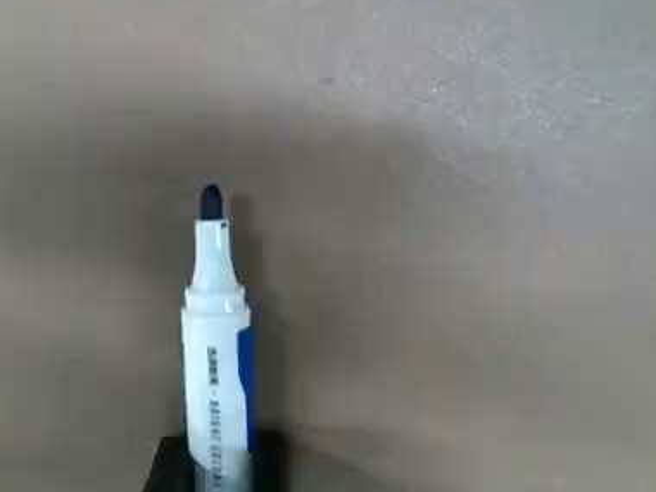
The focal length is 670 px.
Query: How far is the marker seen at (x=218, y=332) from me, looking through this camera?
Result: About 13.2 cm from the camera.
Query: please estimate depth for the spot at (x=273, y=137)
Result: Roughly 14.3 cm from the viewpoint.
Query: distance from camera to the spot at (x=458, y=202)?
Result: Maybe 14.5 cm.
